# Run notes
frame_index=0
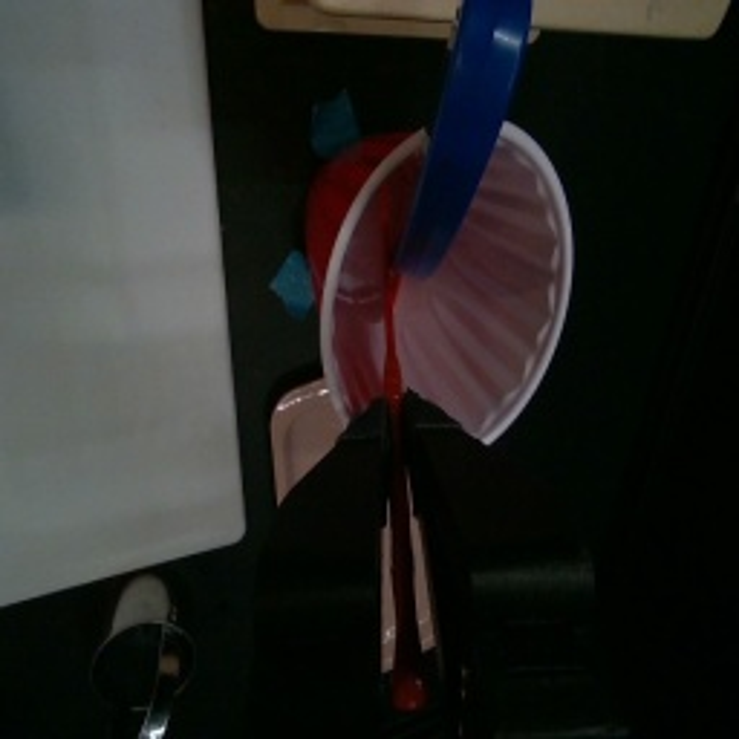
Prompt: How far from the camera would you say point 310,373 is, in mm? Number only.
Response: 288

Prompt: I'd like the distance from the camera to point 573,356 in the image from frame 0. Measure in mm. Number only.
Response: 367

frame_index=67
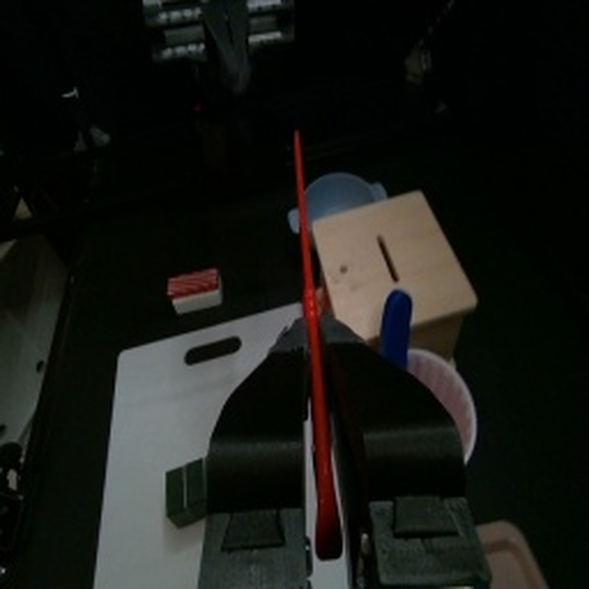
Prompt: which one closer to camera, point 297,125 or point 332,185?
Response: point 332,185

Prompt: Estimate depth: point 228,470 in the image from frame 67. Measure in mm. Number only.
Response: 64

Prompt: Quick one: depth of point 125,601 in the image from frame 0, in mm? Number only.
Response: 286

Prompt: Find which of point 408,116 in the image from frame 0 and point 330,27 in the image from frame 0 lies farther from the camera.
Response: point 408,116 in the image from frame 0

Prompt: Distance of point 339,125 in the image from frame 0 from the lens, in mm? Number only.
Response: 238

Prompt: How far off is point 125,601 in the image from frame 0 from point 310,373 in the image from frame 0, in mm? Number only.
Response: 161

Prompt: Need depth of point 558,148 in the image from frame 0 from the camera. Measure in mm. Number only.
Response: 294

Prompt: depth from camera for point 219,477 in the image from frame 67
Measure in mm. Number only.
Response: 64

